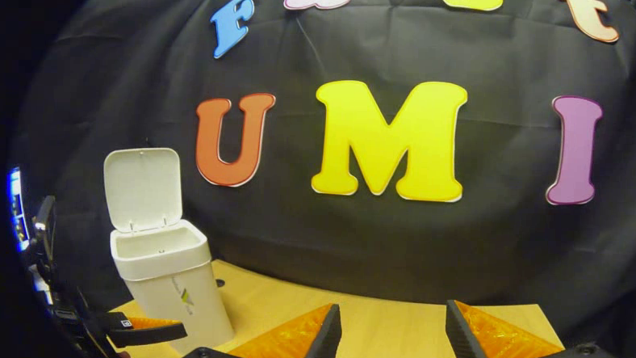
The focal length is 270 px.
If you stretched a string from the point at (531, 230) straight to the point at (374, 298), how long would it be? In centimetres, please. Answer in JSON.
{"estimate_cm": 48.4}

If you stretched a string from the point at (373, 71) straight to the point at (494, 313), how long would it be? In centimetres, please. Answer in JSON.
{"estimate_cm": 80.6}

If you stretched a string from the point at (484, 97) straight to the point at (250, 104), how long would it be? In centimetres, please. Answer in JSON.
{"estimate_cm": 61.5}

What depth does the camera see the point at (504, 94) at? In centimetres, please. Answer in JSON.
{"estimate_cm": 45.7}

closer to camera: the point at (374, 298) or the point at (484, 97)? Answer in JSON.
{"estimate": "point at (484, 97)"}

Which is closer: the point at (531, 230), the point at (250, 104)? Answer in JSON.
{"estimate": "point at (531, 230)"}

